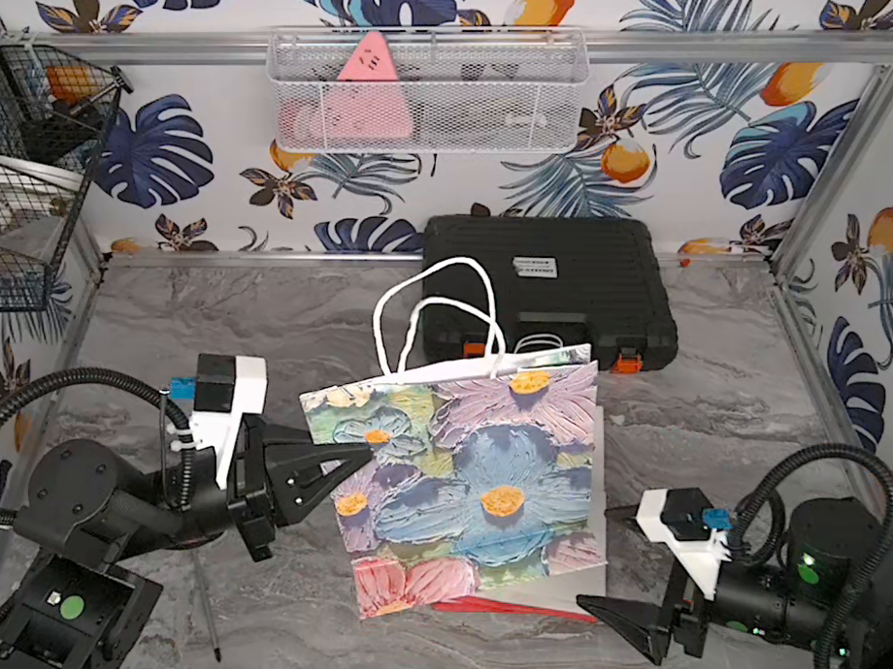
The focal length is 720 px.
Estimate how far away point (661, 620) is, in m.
0.56
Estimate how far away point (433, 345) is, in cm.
104.5
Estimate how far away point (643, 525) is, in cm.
66.7
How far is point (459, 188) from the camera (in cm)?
118.0
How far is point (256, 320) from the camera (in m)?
1.16
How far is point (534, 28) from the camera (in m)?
0.95
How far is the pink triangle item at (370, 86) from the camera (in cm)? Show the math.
Edge pixels: (370, 31), (370, 140)
Real size ≈ 13.3 cm
Size in the image = 140 − 31 = 109 px
Depth = focal length × real size / size in the image = 720 × 13.3 / 109 = 87.9 cm
